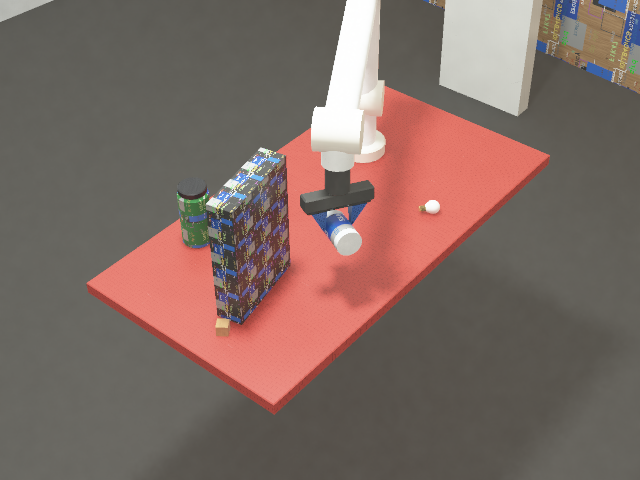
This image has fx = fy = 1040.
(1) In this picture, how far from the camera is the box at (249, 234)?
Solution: 197 centimetres
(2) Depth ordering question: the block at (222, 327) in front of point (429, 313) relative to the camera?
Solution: Yes
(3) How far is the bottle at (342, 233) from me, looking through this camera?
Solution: 199 centimetres
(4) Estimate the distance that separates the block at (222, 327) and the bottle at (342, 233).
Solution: 30 centimetres
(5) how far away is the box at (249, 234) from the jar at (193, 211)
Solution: 24 centimetres
